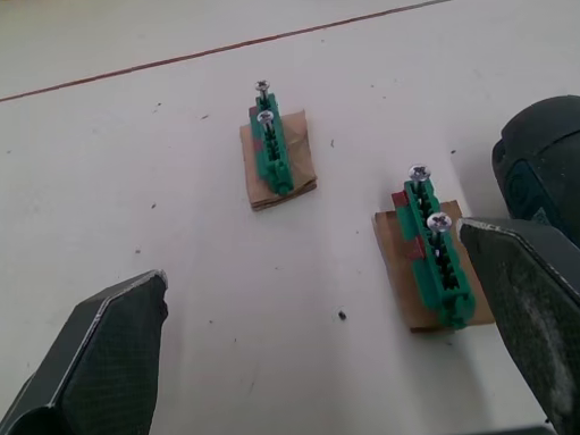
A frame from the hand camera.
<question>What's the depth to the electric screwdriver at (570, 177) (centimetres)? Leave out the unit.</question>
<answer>11.7</answer>
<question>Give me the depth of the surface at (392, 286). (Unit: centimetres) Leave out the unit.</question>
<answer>13.2</answer>
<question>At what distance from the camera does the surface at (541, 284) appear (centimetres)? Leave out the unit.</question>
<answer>7.1</answer>
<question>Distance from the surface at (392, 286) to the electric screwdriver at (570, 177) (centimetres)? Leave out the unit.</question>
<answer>5.5</answer>
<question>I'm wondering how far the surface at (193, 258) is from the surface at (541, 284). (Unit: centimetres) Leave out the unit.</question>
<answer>11.4</answer>
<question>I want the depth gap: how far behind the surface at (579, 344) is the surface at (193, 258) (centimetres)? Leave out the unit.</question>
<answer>9.4</answer>
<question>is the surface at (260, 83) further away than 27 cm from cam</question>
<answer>no</answer>
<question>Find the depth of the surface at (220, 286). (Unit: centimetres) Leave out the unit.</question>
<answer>14.7</answer>
